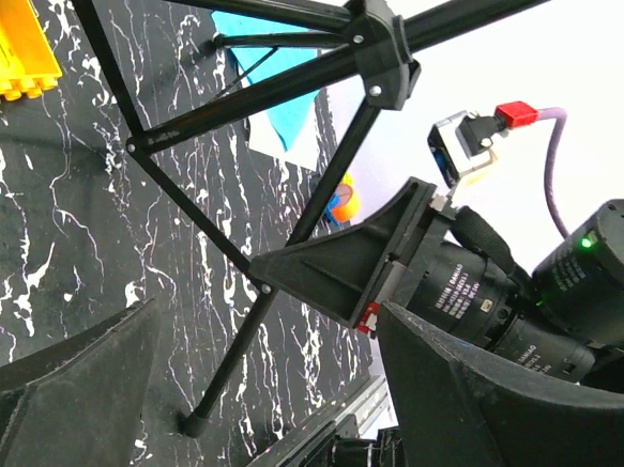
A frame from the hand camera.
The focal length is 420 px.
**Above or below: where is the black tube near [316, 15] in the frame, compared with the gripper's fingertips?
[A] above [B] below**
[A]

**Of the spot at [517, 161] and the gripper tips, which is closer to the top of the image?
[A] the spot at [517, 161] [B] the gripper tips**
[A]

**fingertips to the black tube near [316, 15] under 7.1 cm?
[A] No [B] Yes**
[A]

